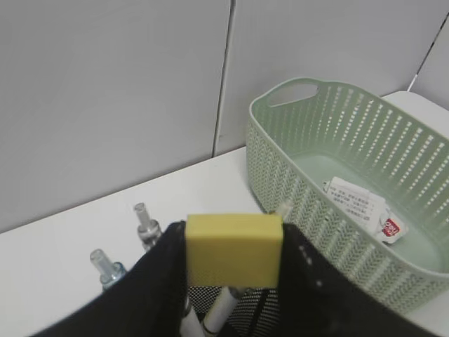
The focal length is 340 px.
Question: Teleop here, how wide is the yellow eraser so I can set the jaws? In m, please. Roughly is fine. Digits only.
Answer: 0.03

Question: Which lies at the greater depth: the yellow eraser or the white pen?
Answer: white pen

